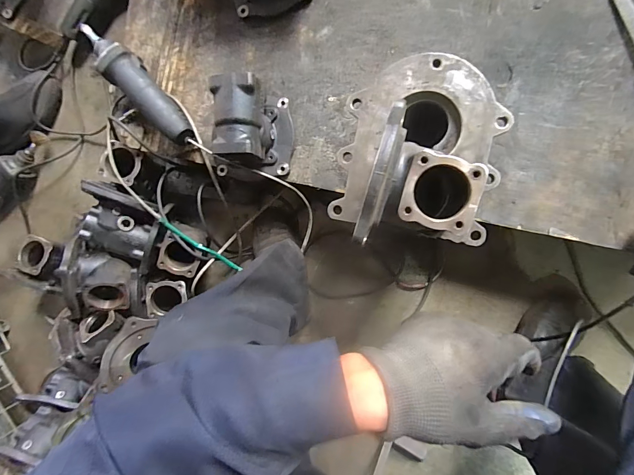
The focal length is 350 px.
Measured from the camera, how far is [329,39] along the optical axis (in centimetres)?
61.6

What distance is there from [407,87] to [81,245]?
703 mm

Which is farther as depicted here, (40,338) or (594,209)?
(40,338)

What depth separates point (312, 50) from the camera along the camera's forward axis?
62.4 centimetres

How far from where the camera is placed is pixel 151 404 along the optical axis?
0.26 meters

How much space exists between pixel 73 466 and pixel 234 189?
603mm

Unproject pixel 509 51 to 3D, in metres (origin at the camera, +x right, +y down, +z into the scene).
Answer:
(0.310, -0.299, 0.564)

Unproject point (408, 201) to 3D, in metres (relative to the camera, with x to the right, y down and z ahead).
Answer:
(0.088, -0.035, 0.340)

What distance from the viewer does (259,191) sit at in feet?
2.67

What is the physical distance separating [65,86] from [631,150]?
3.978 ft

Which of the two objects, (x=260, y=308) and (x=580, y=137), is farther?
(x=580, y=137)

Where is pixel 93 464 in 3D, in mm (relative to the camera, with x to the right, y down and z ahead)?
(-155, 157, 243)

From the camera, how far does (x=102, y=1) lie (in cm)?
80.7

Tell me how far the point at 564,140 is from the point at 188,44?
2.241 ft

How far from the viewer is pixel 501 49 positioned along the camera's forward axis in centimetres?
56.5

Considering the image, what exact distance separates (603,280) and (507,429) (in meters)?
0.66

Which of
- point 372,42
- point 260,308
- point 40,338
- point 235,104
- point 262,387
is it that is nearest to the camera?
point 262,387

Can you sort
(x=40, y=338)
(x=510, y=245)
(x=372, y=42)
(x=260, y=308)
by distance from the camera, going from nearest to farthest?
1. (x=260, y=308)
2. (x=372, y=42)
3. (x=510, y=245)
4. (x=40, y=338)

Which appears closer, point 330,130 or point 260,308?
point 260,308

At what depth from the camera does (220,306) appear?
14.35 inches

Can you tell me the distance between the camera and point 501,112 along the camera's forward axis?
16.91 inches

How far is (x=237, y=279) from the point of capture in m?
0.44

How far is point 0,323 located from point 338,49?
1173 mm
